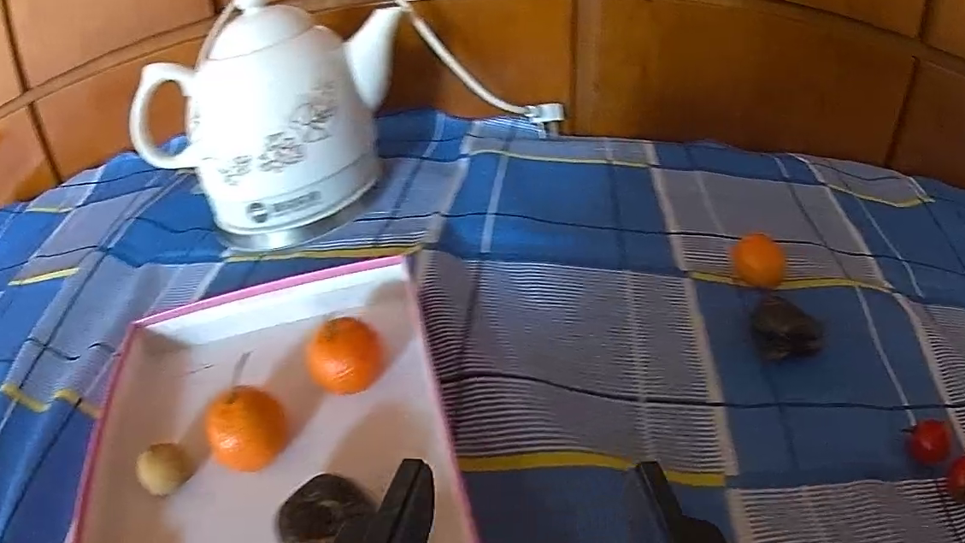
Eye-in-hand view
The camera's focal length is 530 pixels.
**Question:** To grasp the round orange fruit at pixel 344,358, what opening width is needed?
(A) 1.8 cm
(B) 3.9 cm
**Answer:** B

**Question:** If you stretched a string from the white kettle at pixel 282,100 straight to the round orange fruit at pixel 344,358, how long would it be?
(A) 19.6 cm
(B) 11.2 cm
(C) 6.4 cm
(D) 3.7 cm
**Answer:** A

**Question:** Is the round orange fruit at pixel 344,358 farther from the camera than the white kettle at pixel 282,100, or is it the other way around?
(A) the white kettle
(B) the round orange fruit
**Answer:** A

